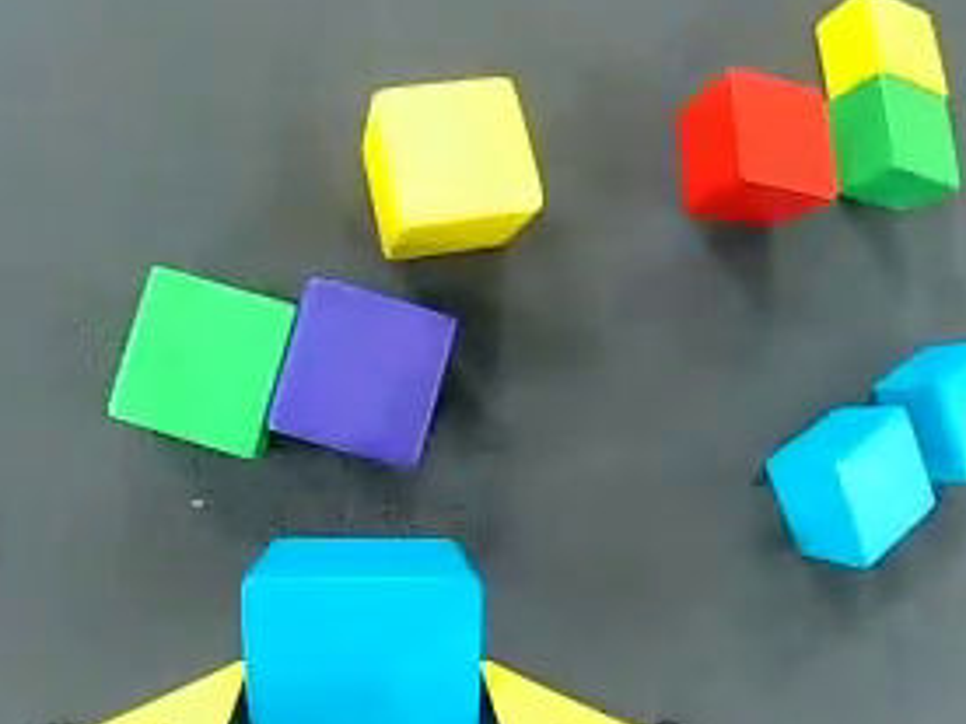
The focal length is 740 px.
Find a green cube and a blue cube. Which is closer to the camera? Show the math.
Green cube: pixel (201, 362), depth ~ 13.4 cm
Blue cube: pixel (362, 631), depth ~ 8.4 cm
Compare the depths: 8.4 < 13.4
Closer: blue cube
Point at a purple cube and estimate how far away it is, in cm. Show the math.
Position in the image: (362, 368)
Edges: (341, 448), (383, 296)
Apparent span = sqrt((383 - 341)**2 + (448 - 296)**2) = 158 px
Physical span ~ 2.9 cm
Depth = focal length * physical span / apparent span = 740 * 2.9 / 158 = 13.6 cm
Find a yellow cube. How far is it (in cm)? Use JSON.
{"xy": [449, 159], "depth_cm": 14.0}
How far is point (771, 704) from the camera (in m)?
0.177
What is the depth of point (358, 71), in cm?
17.1
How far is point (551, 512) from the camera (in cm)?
17.2
